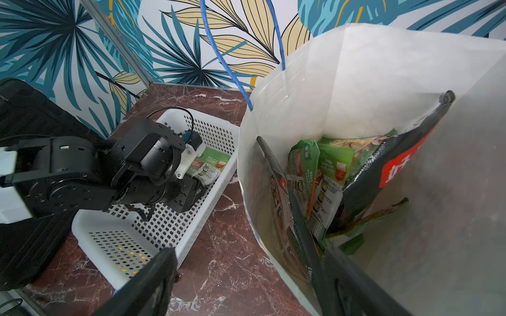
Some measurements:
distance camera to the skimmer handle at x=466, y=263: Not in this picture.
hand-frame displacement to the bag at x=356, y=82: 17.3 centimetres to the right, 5.8 centimetres up, 24.6 centimetres forward.
